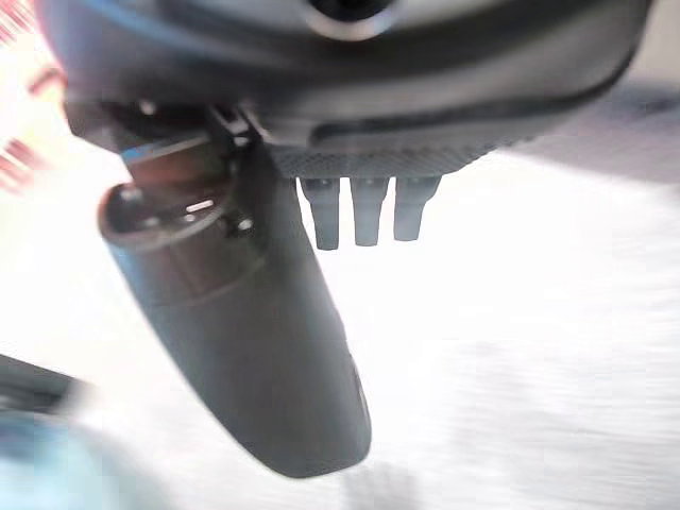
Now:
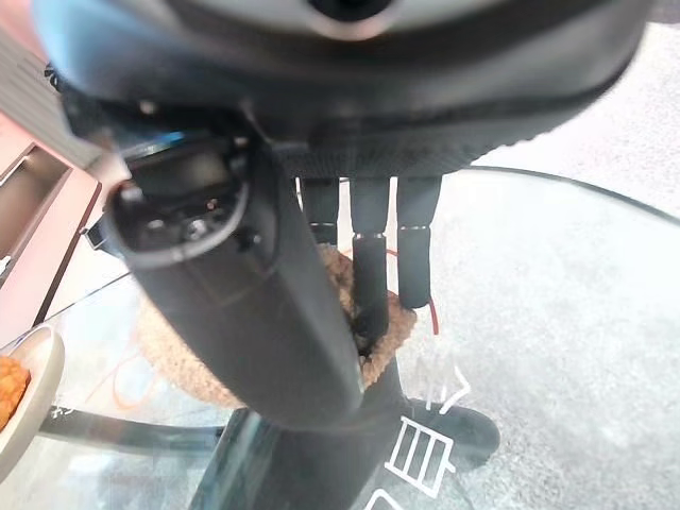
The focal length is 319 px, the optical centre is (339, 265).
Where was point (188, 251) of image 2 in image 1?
moved
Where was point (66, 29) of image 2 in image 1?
on the gripper
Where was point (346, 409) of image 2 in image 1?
moved
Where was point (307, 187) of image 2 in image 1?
moved
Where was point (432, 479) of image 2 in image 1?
out of view
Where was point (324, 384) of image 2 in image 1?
moved
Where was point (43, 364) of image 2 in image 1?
out of view
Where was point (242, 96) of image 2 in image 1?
on the gripper
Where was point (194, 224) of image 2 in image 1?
moved
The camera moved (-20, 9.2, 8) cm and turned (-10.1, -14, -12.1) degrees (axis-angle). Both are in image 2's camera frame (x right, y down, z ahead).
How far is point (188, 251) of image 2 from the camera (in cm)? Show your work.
Match in image 1: it moved, so can't triangulate
Depth ≈ 5.0 cm
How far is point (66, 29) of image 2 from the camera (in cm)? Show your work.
Match in image 1: it moves with the camera, so can't triangulate
Depth ≈ 3.9 cm
